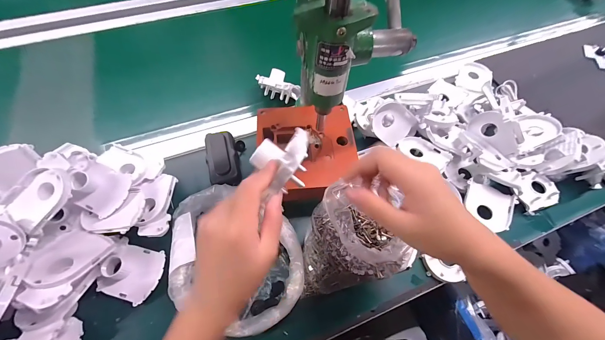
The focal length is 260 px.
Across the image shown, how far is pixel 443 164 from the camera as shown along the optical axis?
440 millimetres

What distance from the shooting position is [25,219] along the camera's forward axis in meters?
0.343

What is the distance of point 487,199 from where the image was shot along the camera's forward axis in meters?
0.407

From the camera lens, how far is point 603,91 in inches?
23.69

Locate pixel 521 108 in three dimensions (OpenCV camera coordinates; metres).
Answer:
(0.416, -0.117, 0.488)

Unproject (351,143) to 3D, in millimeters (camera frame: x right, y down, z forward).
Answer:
(75, -41, 394)

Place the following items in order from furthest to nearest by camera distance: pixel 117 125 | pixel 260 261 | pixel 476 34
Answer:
pixel 476 34, pixel 117 125, pixel 260 261

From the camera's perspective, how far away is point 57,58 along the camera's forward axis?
22.92 inches

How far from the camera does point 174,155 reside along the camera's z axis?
0.431 m

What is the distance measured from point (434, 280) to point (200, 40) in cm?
73.0

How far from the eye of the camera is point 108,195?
37.7 cm

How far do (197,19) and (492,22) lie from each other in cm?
173.8

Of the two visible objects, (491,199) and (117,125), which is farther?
(117,125)

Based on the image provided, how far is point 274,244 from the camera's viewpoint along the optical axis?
0.730ft

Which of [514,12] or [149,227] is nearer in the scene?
[149,227]

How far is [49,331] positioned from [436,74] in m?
0.752

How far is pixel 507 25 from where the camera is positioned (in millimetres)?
1516

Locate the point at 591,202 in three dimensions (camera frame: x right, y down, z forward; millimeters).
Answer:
(512, 58, 457)

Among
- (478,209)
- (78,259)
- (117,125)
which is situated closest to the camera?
(78,259)

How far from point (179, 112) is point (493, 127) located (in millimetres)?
670

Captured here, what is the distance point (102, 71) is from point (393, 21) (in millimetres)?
566

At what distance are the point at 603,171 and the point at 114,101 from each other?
2.908ft

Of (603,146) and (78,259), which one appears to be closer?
(78,259)
